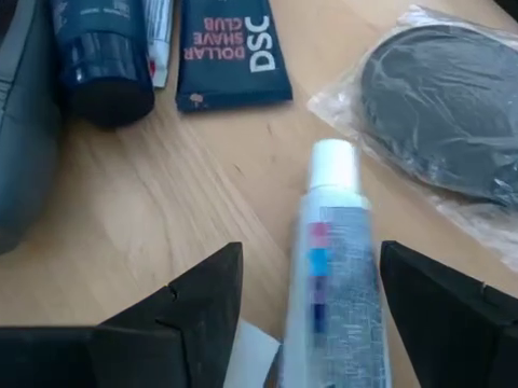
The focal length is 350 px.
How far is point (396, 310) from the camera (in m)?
0.095
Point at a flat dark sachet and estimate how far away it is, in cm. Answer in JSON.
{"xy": [227, 49], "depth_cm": 14.0}
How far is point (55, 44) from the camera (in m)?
0.121
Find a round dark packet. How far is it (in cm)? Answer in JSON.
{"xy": [478, 123], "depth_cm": 13.3}
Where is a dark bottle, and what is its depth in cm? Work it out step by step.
Position in the image: (100, 49)
Edge pixels: (61, 66), (148, 55)
Apparent size = sqrt((148 - 61)**2 + (66 - 55)**2) = 88 px
Real size ~ 2.7 cm
Depth = focal length * real size / apparent size = 350 * 2.7 / 88 = 10.7 cm
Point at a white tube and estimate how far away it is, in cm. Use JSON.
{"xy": [338, 274], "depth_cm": 9.6}
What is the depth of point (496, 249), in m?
0.126
